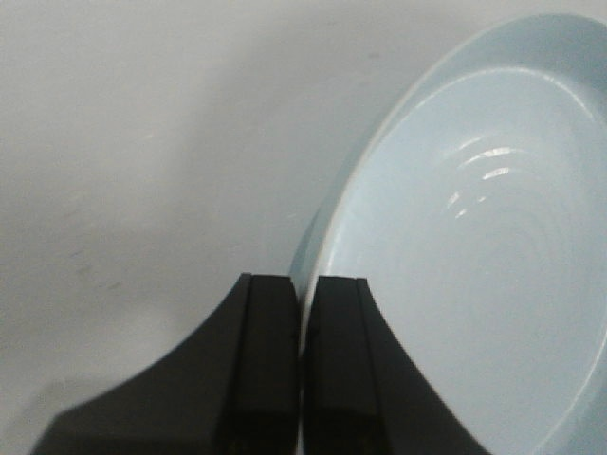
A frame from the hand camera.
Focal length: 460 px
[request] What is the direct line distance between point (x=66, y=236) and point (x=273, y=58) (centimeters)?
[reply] 8
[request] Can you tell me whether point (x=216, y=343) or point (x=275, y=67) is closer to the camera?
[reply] point (x=216, y=343)
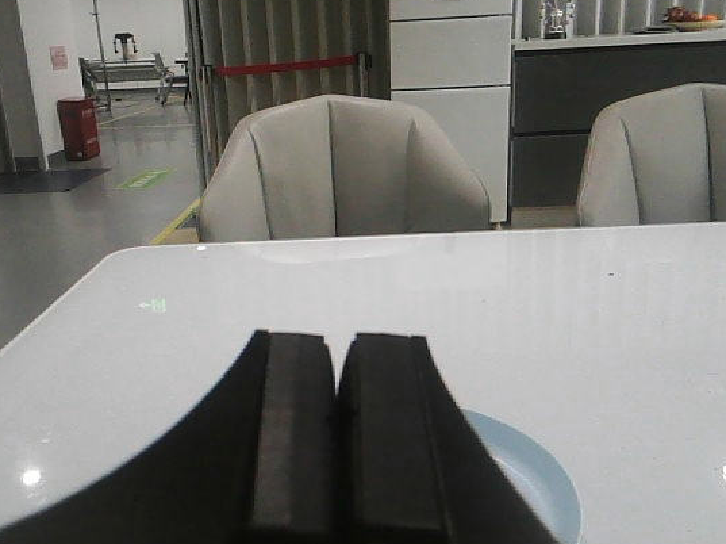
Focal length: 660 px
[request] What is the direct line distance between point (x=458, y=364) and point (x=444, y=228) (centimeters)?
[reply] 60
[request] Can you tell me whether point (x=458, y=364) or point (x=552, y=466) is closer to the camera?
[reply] point (x=552, y=466)
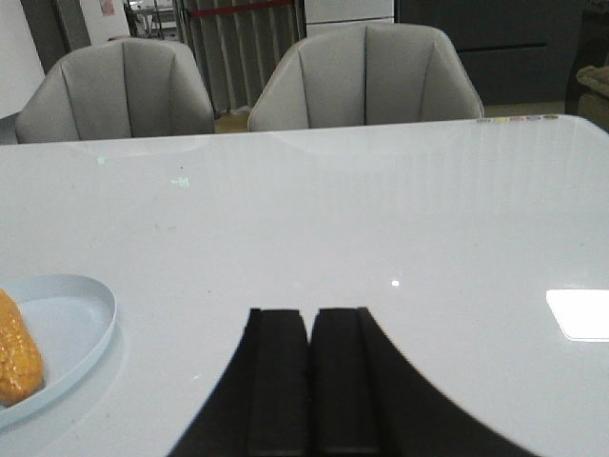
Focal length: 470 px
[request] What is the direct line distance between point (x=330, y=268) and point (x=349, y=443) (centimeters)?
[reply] 39
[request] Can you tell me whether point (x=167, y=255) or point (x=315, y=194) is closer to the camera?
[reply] point (x=167, y=255)
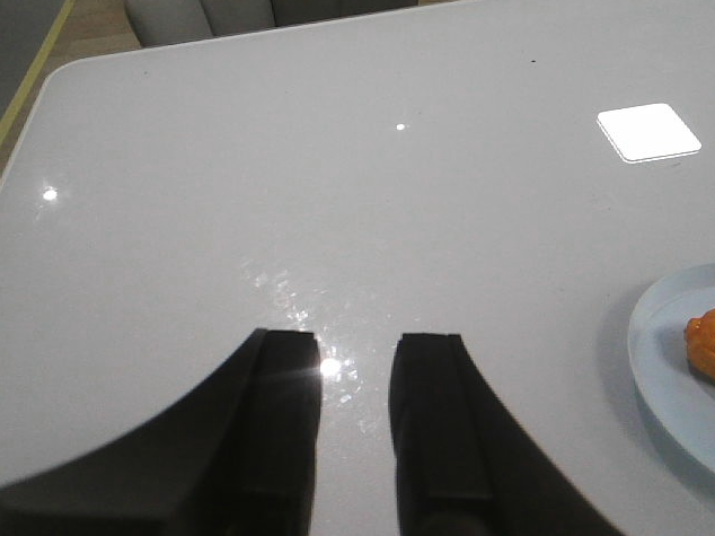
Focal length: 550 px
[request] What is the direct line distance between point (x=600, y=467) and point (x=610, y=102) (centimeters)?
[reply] 41
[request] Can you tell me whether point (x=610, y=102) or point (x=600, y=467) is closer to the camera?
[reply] point (x=600, y=467)
